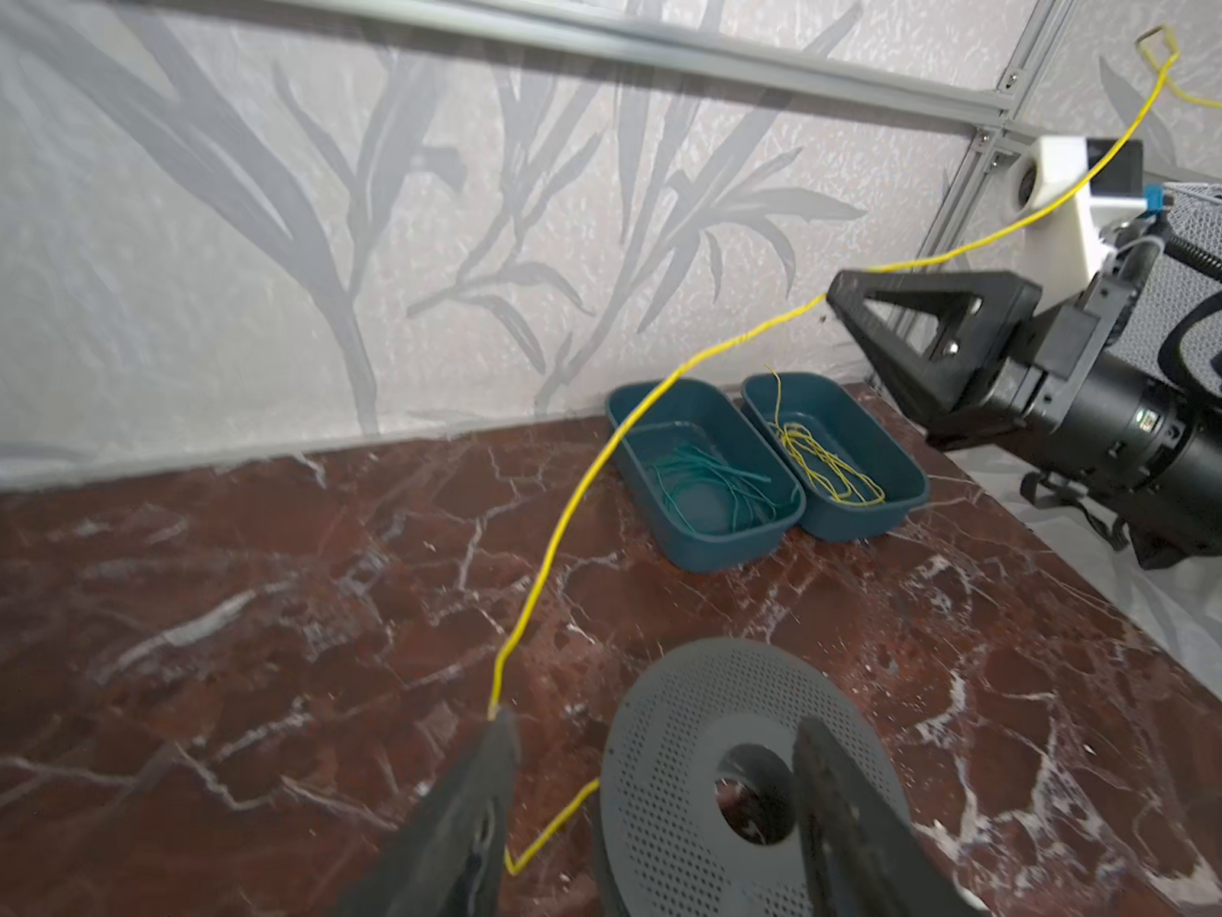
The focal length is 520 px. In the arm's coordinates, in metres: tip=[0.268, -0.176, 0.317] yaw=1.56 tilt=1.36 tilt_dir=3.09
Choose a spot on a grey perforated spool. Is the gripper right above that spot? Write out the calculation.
Grey perforated spool: pixel (728, 692)
Going straight down, the gripper lands: below the picture
Gap right in the picture ≈ 0.103 m
Gap up in the picture ≈ 0.146 m
Picture right, in the arm's axes = (cos(yaw), sin(yaw)) = (cos(1.56), sin(1.56)) = (0.011, 1.000)
Picture up, in the arm's axes = (-sin(yaw), cos(yaw)) = (-1.000, 0.011)
Move = gap right × picture right + gap up × picture up = 0.103 × (0.011, 1.000) + 0.146 × (-1.000, 0.011) = (-0.145, 0.105) m
Target = tip + move = (0.268, -0.176) + (-0.145, 0.105) = (0.123, -0.071) m
Length of the move = √((-0.145)² + 0.105²) = 0.179 m
Lined up (within 0.02 m)? 0.179 ≥ 0.02, so no
